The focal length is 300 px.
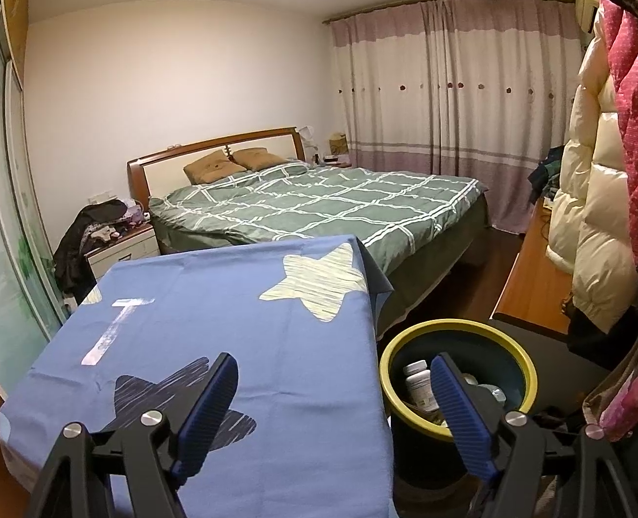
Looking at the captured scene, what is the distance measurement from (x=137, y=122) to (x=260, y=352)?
2.63m

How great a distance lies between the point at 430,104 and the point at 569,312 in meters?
2.85

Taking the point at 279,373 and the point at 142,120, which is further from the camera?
the point at 142,120

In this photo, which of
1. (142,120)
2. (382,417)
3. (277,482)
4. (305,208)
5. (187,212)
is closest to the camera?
(277,482)

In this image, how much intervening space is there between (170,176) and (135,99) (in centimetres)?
83.0

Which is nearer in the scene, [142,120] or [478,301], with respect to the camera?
[478,301]

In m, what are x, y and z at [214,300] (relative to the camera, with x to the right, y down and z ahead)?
(-0.186, 0.071, 0.509)

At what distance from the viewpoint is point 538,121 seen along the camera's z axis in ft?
6.65

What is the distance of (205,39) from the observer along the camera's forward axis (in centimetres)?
223.8

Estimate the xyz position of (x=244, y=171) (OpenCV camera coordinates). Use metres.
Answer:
(-0.668, -0.785, 2.550)

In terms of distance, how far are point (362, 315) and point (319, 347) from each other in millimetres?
90

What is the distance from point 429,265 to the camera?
1.38 meters

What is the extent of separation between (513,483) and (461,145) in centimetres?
321.8

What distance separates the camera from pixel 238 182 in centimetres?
236.0

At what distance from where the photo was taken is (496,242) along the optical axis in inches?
96.88

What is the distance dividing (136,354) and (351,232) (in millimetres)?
949

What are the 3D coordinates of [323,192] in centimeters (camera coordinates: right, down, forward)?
(3.0, -44.0, 195.7)

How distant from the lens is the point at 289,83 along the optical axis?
10.083 ft

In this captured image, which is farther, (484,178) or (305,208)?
(484,178)

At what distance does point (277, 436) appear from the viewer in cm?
25.8

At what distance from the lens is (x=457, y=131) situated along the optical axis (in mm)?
2649

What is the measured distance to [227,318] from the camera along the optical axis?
1.495 ft

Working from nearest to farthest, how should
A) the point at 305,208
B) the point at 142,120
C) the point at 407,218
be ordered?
the point at 407,218, the point at 305,208, the point at 142,120
